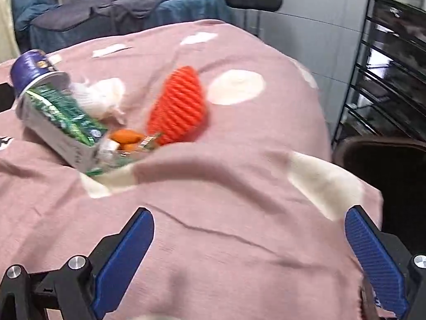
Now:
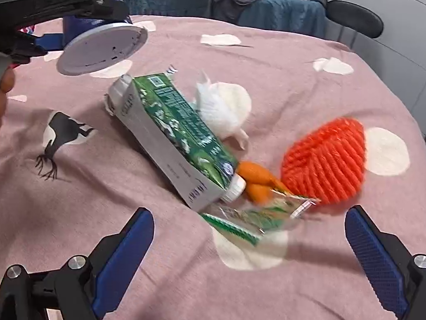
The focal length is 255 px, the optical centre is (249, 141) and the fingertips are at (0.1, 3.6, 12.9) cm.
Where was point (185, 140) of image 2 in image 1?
[62, 120]
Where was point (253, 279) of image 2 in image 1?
[107, 201]
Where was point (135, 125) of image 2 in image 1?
[33, 123]
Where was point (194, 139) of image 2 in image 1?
[68, 118]
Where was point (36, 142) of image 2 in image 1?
out of view
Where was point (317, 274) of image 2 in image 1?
[157, 187]
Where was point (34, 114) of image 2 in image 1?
out of view
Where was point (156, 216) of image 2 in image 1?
[47, 176]
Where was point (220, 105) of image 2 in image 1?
[94, 94]
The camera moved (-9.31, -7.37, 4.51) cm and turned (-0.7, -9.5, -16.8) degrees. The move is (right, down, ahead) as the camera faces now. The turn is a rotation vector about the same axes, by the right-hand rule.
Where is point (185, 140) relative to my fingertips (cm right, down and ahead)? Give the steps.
Match in image 1: (62, 120)
Lens distortion: too large to triangulate
Depth by eye ≈ 19.5 cm
Right of the camera = (x - centre x) × depth / focal length = (185 - 249) × 19.5 / 255 = -4.9 cm
Down from the camera = (y - centre y) × depth / focal length = (140 - 141) × 19.5 / 255 = -0.1 cm
Offset = (right, down, depth) - fingertips = (-4.9, -0.1, 19.5) - (0.1, 3.6, 12.9) = (-5.0, -3.7, 6.6) cm
Would closing now pinch that exact spot? no
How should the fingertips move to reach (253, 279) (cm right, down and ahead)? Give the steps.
Match in image 1: (107, 201)
Lens distortion: too large to triangulate
Depth by eye ≈ 14.5 cm
Right of the camera ≈ 0.2 cm
Down from the camera ≈ 8.7 cm
Offset = (right, down, depth) - fingertips = (0.2, 8.7, 14.5) - (0.1, 3.6, 12.9) = (0.1, 5.1, 1.6) cm
Would closing now pinch that exact spot? no
